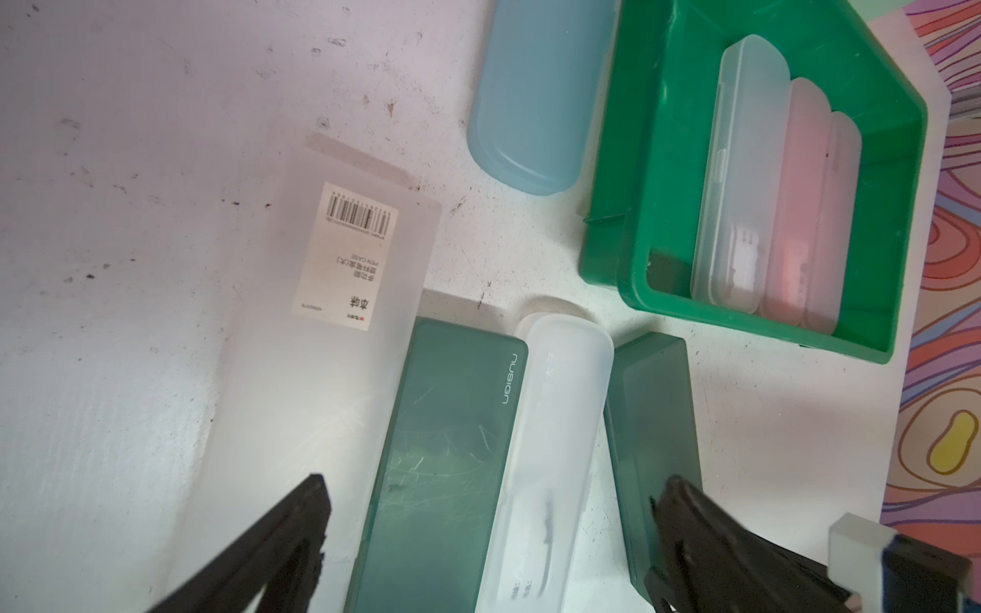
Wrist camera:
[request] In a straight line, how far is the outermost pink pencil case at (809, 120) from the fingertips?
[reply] 0.43 metres
